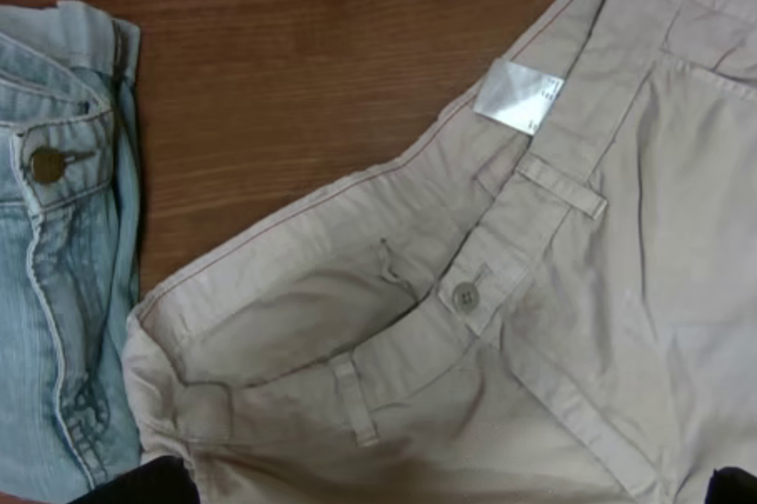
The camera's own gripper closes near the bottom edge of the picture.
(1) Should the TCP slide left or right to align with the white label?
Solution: Right
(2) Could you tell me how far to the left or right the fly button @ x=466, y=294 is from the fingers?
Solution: Right: 0.9 cm
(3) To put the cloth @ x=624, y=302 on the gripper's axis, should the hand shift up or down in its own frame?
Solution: Down
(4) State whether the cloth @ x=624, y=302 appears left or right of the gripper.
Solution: Right
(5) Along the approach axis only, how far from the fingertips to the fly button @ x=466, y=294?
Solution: 22.4 cm
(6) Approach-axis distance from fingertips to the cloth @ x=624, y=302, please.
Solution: 21.8 cm
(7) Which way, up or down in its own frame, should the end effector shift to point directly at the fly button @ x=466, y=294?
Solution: Down
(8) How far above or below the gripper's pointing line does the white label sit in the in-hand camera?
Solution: Up: 3.7 cm
